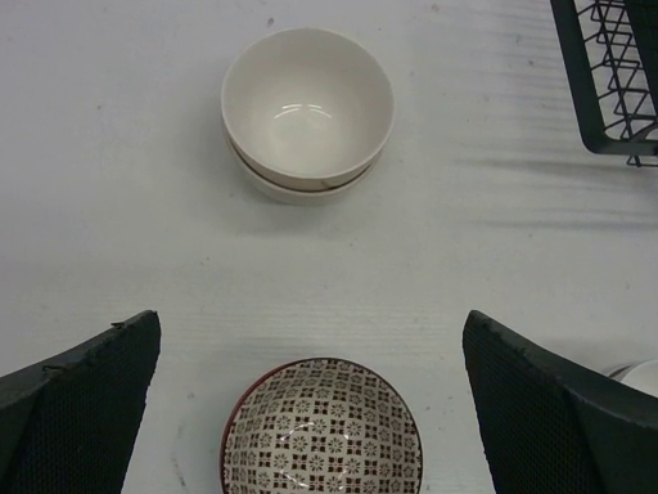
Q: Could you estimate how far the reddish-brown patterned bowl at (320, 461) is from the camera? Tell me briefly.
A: Around 33.1 centimeters.
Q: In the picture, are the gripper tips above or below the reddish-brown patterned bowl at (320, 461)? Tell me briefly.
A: In the picture, the gripper tips are above the reddish-brown patterned bowl at (320, 461).
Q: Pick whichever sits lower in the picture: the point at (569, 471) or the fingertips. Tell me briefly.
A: The point at (569, 471) is lower in the picture.
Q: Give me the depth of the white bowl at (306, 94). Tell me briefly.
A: Roughly 38.9 centimeters.
